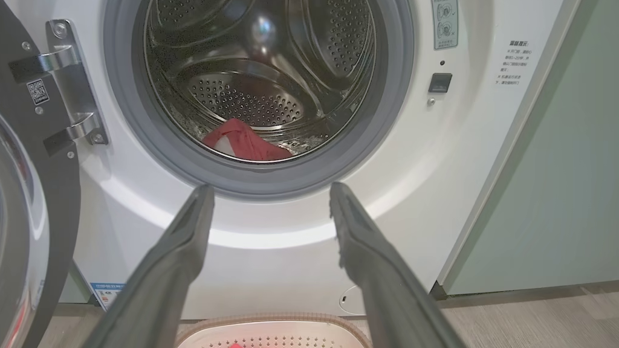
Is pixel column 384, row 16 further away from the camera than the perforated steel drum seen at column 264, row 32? No
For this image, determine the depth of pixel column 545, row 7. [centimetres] 28.9cm
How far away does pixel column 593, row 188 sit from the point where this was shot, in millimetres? 463mm
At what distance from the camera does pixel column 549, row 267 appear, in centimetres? 57.9cm
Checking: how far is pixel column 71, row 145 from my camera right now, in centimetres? 28.7cm
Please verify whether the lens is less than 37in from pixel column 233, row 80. Yes
